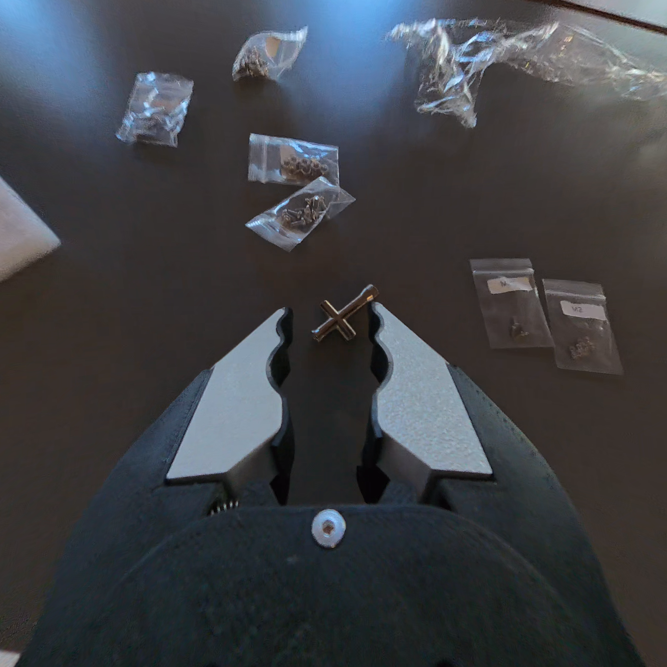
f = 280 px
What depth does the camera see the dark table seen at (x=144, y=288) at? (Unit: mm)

157 mm

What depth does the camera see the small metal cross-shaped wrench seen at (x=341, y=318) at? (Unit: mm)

159 mm

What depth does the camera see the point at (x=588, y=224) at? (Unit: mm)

212 mm

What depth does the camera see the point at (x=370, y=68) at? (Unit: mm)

240 mm

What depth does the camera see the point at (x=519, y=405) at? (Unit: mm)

162 mm

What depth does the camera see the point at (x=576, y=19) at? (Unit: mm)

308 mm

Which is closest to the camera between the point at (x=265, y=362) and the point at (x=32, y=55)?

the point at (x=265, y=362)

